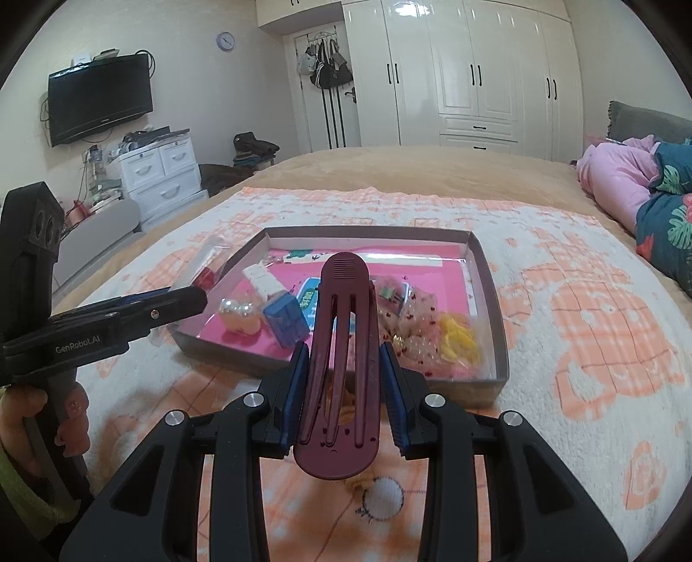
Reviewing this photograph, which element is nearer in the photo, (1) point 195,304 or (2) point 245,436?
(2) point 245,436

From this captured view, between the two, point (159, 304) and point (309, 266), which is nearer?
point (159, 304)

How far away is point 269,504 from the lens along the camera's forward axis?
0.391 feet

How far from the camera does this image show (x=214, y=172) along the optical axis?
1548 mm

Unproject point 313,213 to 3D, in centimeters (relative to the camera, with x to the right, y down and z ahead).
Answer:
(-6.0, -14.3, 52.2)

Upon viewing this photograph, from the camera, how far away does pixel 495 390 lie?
148 millimetres

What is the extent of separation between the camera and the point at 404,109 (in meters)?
2.121

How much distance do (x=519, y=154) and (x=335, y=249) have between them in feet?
8.592

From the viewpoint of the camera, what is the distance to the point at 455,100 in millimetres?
1894

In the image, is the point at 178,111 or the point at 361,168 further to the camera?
the point at 178,111

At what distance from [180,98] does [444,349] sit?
2352mm

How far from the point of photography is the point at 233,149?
83.83 inches

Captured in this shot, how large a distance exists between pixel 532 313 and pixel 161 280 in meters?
0.537

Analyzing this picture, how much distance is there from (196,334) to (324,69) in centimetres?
336.6

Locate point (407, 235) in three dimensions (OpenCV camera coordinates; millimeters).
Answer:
(85, -64, 343)

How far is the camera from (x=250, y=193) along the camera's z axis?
2.437 feet

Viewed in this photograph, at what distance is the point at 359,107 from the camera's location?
2239mm

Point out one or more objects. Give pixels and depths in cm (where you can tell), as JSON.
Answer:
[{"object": "white dresser", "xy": [162, 173], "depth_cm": 120.5}, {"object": "bed", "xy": [415, 168]}, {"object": "wall-mounted TV", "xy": [100, 97]}, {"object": "maroon hair clip", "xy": [341, 363], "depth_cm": 10.9}]
